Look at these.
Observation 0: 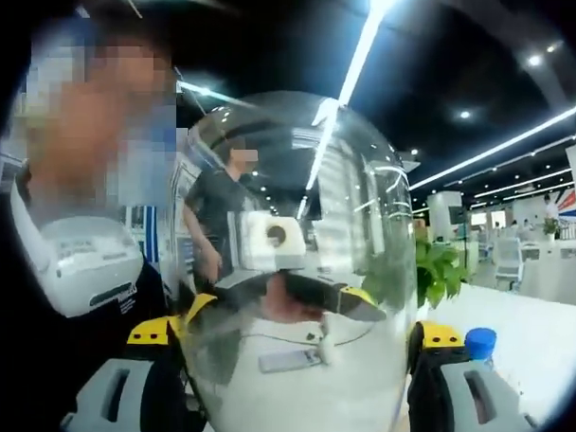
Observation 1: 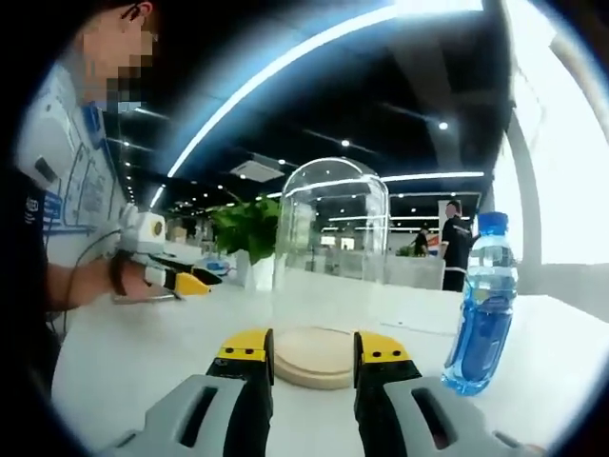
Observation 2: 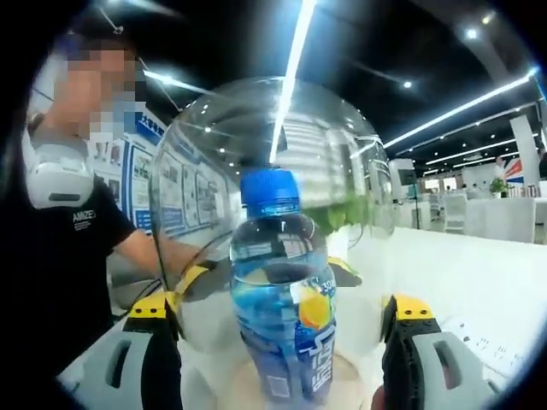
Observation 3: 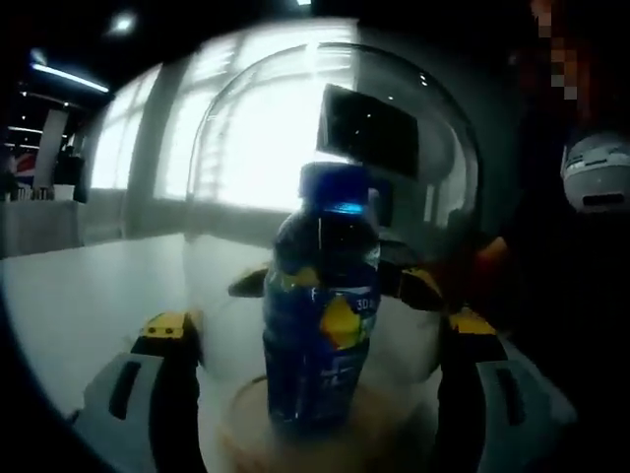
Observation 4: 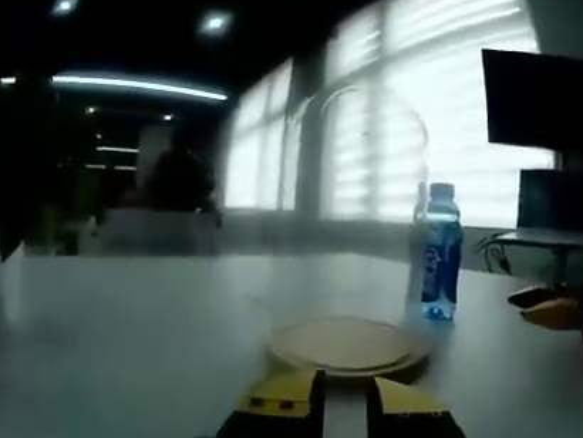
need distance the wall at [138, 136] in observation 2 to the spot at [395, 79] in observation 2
Approx. 3.72 meters.

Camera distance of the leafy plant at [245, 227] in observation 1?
Approx. 0.57 meters.

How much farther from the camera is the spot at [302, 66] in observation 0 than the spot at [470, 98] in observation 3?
0.67 meters.

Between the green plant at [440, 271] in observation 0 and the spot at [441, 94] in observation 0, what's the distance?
Approx. 2.66 meters.

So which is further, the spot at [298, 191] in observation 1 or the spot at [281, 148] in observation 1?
The spot at [281, 148] in observation 1.

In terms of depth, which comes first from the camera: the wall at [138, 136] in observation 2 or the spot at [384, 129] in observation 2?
The wall at [138, 136] in observation 2.

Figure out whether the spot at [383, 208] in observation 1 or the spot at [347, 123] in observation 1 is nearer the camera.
The spot at [383, 208] in observation 1.

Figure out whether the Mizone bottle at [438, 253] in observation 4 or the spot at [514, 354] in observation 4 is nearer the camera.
The spot at [514, 354] in observation 4.

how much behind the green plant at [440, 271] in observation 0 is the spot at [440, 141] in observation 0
Approx. 2.20 meters.

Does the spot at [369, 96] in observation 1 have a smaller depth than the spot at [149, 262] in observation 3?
No.

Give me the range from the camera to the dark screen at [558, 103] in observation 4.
Approx. 0.65 meters.

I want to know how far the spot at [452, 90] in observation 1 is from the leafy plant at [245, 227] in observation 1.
Approx. 2.78 meters.

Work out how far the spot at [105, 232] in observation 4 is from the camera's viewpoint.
Approx. 0.94 meters.

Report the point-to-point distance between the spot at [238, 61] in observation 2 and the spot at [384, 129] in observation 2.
Approx. 3.27 meters.

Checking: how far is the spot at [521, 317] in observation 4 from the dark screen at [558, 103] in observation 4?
Approx. 0.80 meters.

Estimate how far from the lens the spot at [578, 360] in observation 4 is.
Approx. 0.19 meters.

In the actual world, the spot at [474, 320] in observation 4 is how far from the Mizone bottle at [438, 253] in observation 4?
Approx. 0.12 meters.

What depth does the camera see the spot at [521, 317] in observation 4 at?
Approx. 0.37 meters.

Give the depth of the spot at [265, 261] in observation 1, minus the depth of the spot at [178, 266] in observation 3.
0.16 meters.

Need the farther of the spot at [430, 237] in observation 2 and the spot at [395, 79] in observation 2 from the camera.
The spot at [395, 79] in observation 2.

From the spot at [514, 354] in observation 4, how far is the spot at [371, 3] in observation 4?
Approx. 2.82 meters.

